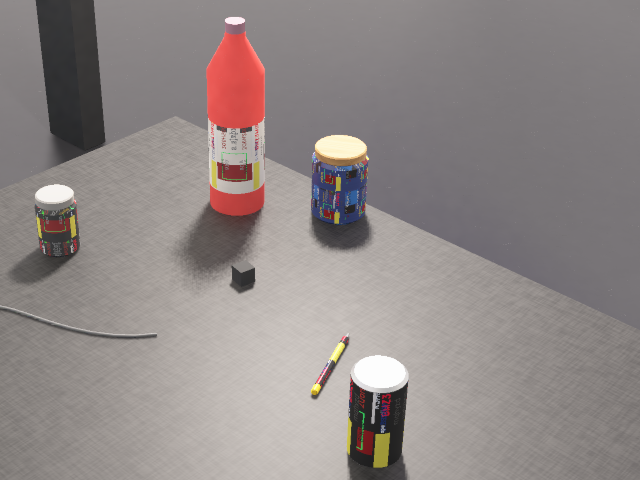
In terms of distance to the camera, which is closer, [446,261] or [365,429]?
[365,429]

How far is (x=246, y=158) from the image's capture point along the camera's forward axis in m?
1.741

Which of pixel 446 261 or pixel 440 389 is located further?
pixel 446 261

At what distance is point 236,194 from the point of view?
177.1cm

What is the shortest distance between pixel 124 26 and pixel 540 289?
3.526m

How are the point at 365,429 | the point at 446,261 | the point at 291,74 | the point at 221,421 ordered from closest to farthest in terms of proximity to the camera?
the point at 365,429 < the point at 221,421 < the point at 446,261 < the point at 291,74

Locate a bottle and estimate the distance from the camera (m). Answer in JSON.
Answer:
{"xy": [236, 124], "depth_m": 1.706}

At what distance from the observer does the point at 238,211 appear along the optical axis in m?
1.788

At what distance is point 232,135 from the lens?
1716 mm

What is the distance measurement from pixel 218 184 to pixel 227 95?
0.159m

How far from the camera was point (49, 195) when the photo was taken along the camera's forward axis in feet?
5.377

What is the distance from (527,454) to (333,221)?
1.836 feet

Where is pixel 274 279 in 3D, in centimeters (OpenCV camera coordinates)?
(-6.7, 5.8, 164.2)

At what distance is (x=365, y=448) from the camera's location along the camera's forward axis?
129.8 centimetres

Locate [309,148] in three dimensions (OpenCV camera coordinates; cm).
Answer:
(-3.7, -31.9, 391.4)

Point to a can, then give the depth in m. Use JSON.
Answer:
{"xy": [377, 411], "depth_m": 1.265}

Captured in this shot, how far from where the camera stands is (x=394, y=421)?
128.0cm

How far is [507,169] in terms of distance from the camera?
382.5cm

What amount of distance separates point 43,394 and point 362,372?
422mm
